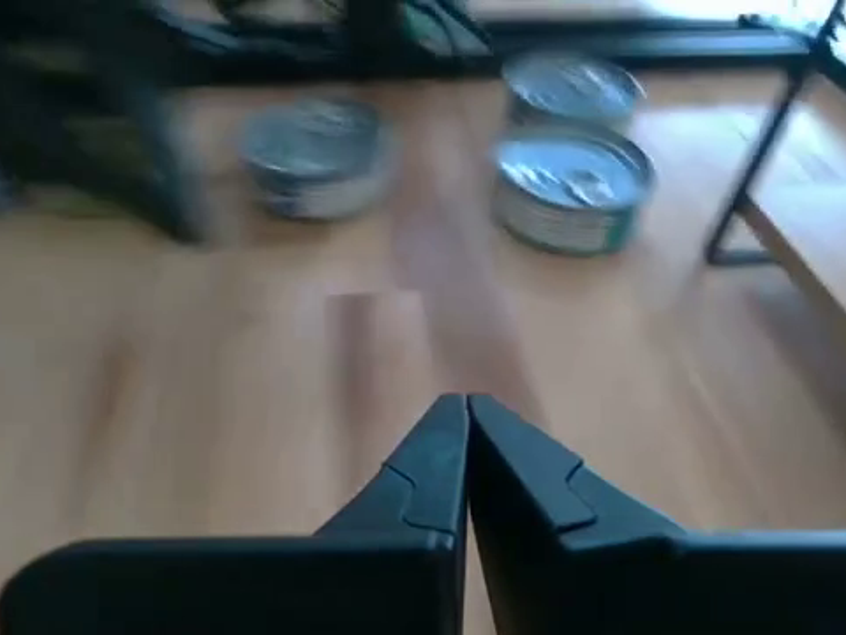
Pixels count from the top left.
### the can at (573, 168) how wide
3.2 inches

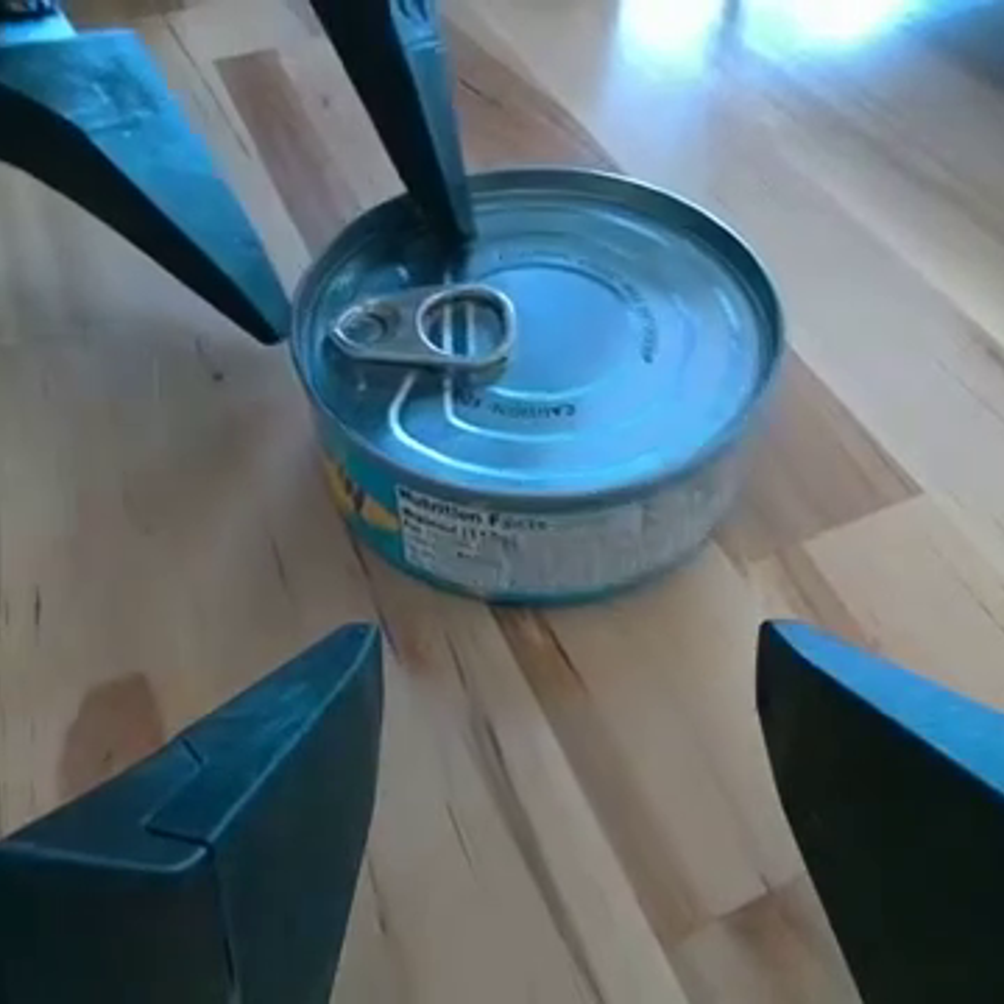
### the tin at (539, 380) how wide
3.2 inches

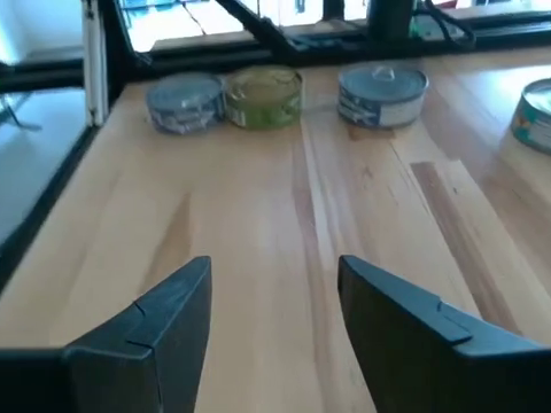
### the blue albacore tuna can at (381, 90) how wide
3.1 inches

